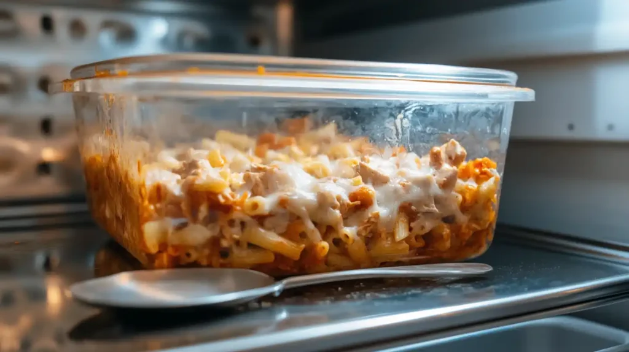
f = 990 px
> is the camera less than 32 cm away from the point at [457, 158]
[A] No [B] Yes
A
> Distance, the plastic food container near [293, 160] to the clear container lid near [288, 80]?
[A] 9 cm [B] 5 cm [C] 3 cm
B
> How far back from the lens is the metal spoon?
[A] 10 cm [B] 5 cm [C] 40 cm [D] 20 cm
C
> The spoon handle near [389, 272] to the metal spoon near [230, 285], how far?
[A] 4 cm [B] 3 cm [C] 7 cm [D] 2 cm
C
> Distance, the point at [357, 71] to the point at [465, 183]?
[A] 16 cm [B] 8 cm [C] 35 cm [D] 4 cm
B
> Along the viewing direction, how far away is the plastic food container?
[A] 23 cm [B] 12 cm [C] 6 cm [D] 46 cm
D
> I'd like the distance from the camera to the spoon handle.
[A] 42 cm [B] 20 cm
A
